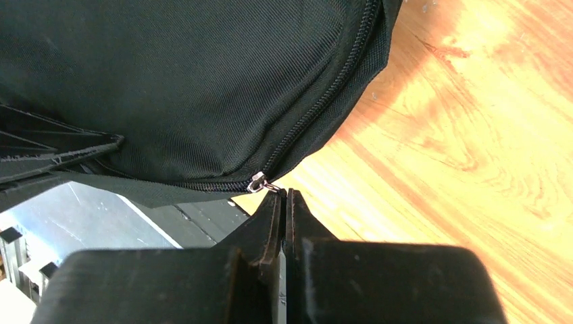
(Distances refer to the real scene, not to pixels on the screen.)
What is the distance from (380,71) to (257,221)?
0.109 m

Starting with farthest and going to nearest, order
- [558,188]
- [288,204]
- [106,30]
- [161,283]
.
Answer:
[106,30]
[558,188]
[288,204]
[161,283]

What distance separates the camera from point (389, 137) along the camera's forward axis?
186 millimetres

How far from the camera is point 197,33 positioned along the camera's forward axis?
19.0 centimetres

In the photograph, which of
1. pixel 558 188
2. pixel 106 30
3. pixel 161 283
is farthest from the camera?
pixel 106 30

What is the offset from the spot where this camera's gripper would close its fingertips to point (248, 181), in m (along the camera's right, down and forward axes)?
(-0.014, -0.006, 0.020)

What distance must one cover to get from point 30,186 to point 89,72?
98mm

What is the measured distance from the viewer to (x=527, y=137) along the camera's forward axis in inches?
6.09

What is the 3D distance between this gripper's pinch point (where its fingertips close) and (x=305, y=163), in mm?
79

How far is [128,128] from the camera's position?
0.728ft

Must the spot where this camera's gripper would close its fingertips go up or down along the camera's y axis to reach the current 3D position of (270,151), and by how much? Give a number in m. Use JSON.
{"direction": "up", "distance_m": 0.023}

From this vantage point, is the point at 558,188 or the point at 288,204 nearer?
the point at 288,204

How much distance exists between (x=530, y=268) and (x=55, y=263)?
0.762m

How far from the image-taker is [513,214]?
176mm

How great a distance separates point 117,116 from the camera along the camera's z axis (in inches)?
8.80

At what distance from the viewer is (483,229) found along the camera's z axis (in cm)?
18.8

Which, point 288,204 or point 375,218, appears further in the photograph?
point 375,218

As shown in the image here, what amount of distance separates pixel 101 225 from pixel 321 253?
47.4 cm

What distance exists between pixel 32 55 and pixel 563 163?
36.2 centimetres

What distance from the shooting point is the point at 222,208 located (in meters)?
0.287

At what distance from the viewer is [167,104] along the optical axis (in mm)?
210

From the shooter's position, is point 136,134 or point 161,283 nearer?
point 161,283

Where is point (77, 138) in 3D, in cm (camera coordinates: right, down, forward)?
(-13.8, -1.5, 19.2)

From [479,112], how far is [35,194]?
0.263 m

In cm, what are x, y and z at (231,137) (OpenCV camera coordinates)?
(-3.5, -1.5, 19.4)

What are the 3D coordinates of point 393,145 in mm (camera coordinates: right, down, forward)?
(71, -10, 188)

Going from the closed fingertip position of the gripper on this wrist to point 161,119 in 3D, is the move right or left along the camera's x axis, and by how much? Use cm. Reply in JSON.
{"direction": "left", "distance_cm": 8.4}
